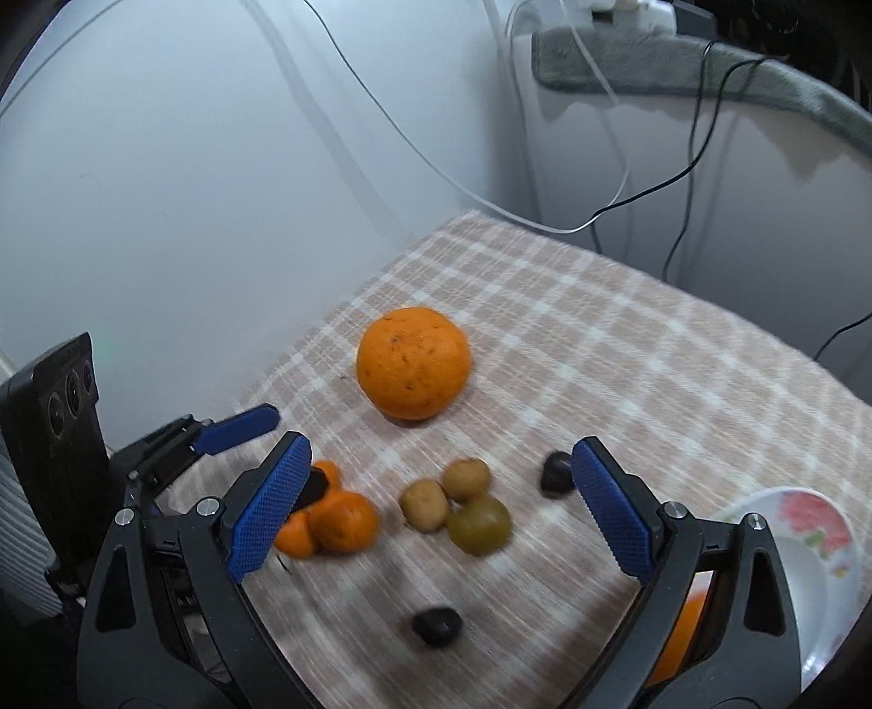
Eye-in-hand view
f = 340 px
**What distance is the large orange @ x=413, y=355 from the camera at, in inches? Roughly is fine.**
About 7 in

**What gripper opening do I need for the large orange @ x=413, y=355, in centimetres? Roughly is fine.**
About 7 cm

